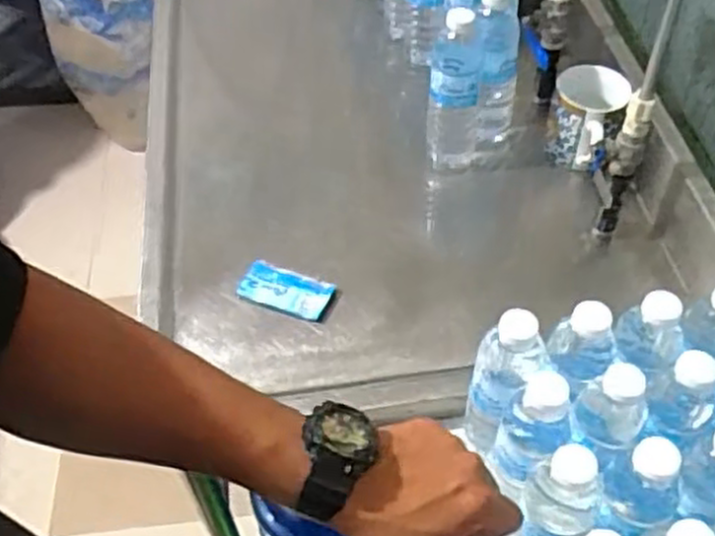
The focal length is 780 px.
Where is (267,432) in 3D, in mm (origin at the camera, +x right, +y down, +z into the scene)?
(-54, 99, 475)

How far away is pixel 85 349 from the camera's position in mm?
456

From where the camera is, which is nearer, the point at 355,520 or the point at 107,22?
the point at 355,520

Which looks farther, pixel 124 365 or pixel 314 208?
pixel 314 208

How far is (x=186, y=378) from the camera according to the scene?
47.3 cm

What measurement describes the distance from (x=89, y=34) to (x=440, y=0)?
1095 millimetres

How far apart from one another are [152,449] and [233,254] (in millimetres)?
449

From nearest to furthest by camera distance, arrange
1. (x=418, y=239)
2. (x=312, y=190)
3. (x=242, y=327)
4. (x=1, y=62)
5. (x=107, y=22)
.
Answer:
(x=242, y=327)
(x=418, y=239)
(x=312, y=190)
(x=107, y=22)
(x=1, y=62)

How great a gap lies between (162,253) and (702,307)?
0.56 metres

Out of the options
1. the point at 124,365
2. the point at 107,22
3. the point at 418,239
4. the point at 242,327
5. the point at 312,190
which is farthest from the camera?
the point at 107,22

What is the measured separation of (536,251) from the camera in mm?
891

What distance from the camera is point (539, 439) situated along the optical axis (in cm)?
62.3

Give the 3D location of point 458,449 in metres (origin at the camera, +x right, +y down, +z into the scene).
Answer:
(0.064, 0.116, 0.495)

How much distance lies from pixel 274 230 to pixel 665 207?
1.494 ft

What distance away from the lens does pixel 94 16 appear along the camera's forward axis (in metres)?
1.76

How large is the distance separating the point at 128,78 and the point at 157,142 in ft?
3.29

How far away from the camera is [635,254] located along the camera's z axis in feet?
2.87

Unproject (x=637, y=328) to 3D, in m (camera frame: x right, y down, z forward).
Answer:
(0.237, 0.051, 0.651)

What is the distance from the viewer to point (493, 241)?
90.9 centimetres

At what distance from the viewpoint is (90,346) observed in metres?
0.46

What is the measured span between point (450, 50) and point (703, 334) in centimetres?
43.1

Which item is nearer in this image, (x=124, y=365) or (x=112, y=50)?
(x=124, y=365)

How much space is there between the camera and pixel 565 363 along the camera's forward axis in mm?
641
